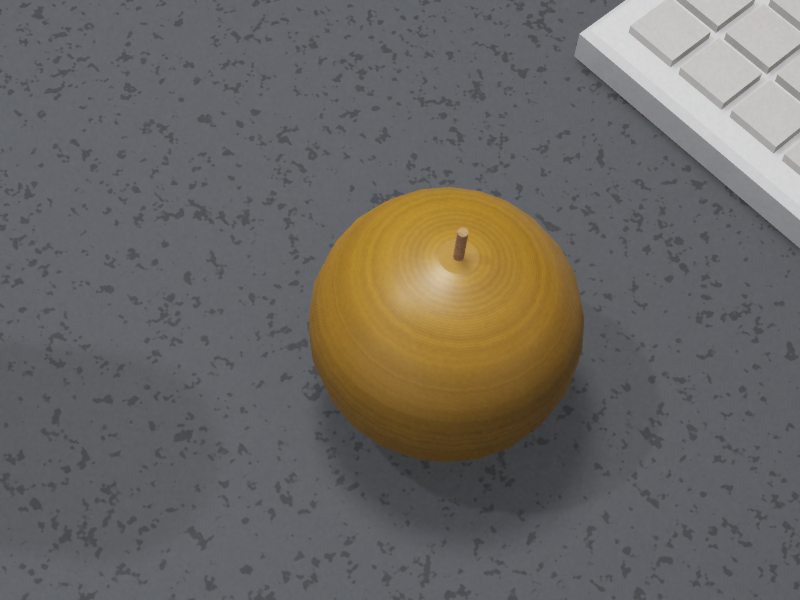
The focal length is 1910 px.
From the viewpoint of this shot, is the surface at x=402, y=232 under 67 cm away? yes
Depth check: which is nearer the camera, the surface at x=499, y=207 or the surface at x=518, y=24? the surface at x=499, y=207
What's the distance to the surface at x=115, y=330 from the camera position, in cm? 48.6 cm
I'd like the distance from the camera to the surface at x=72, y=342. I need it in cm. 48.4 cm
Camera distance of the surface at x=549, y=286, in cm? 43.8 cm
